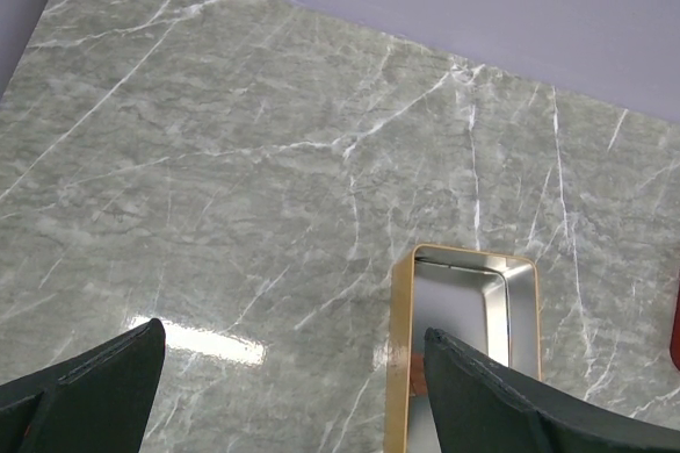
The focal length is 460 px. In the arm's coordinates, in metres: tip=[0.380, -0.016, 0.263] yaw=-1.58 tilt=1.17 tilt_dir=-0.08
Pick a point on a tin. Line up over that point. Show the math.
Tin: at (404, 383)
Going straight down, the gripper lands at: (254, 383)
Offset right in the image ≈ 0.121 m
Offset up in the image ≈ 0.001 m
Image right, in the arm's axes = (cos(yaw), sin(yaw)) = (cos(-1.58), sin(-1.58)) = (-0.009, -1.000)
Image up, in the arm's axes = (-sin(yaw), cos(yaw)) = (1.000, -0.009)
Move = offset right × image right + offset up × image up = 0.121 × (-0.009, -1.000) + 0.001 × (1.000, -0.009) = (0.000, -0.121) m
Target = tip + move = (0.380, -0.016) + (0.000, -0.121) = (0.380, -0.137) m
Length of the move = √(0.000² + (-0.121)²) = 0.121 m
Lined up before the move (within 0.02 m)? 0.121 ≥ 0.02, so no
